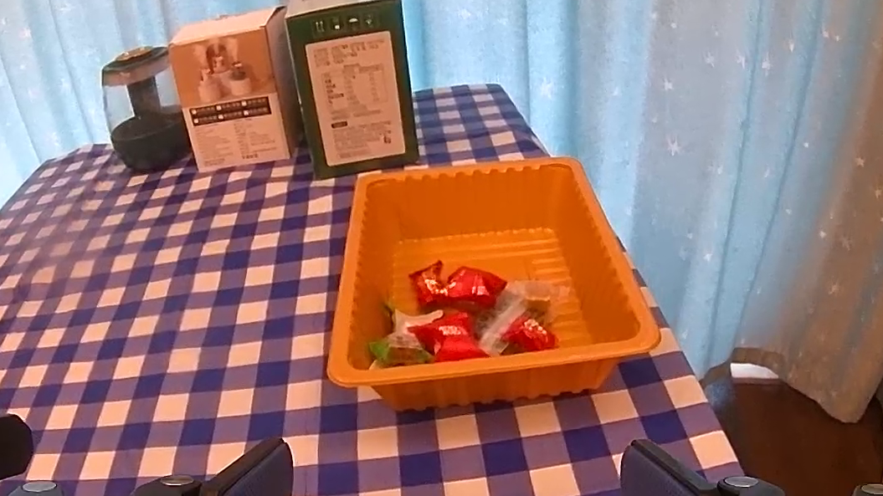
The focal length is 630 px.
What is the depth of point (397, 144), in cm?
71.8
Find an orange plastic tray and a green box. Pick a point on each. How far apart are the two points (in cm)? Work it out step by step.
Orange plastic tray: at (516, 220), depth ~ 60.8 cm
Green box: at (344, 23), depth ~ 62.0 cm
Gap in the image plane ~ 28.2 cm
Depth gap = 62.0 - 60.8 = 1.2 cm
Total distance = sqrt(gap in the image plane**2 + depth gap**2) = sqrt(28.2**2 + 1.2**2) = 28.2 cm
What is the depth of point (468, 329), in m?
0.468
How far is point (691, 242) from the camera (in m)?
1.090
